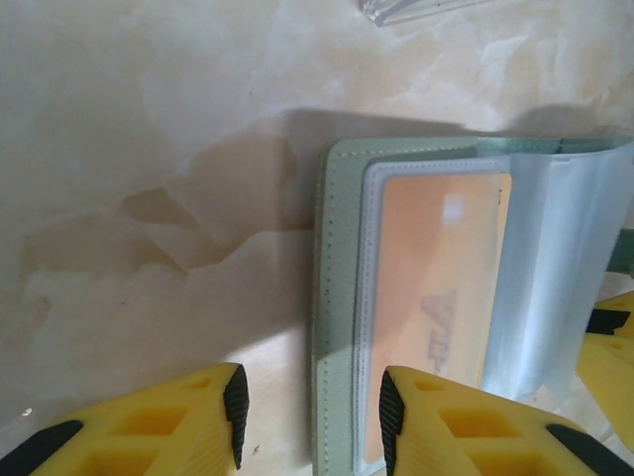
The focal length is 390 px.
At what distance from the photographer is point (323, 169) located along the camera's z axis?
95mm

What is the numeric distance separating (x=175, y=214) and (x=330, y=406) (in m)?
0.072

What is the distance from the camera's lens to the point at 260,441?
0.111m

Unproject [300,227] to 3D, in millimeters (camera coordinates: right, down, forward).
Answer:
(-3, -4, 100)

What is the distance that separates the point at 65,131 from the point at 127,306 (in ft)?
0.122

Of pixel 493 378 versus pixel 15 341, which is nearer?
pixel 15 341

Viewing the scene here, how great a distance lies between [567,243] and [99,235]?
0.552 feet

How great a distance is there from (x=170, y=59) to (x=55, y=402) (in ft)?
0.245

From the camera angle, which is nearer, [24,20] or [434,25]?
[24,20]

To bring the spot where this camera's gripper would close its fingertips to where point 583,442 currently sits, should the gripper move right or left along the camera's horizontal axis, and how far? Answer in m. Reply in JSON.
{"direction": "right", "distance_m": 0.041}

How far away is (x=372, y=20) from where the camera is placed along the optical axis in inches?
3.78

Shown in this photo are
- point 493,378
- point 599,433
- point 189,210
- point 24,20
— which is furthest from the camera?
point 599,433

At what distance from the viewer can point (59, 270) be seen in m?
0.076

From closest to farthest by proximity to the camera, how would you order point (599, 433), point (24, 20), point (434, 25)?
point (24, 20) < point (434, 25) < point (599, 433)

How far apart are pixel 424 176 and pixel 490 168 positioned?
2.9 centimetres

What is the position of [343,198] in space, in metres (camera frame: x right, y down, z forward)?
(0.008, -0.011, 0.100)

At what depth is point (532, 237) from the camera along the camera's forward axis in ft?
0.478

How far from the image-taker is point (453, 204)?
0.385ft

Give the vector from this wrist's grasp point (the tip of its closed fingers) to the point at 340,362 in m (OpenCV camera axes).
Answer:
(0.008, 0.001, 0.019)

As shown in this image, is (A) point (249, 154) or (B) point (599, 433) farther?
(B) point (599, 433)

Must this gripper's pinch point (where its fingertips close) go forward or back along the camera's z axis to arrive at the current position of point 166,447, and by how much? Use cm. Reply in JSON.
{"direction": "back", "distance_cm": 3.7}

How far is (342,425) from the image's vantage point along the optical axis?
0.394ft

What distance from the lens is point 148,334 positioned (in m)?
0.087

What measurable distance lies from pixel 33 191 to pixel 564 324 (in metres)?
0.193

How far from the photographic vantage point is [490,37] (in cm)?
11.7

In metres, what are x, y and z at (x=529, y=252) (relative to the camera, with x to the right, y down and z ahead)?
(0.084, 0.004, 0.148)

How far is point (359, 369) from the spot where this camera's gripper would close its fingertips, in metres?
0.026
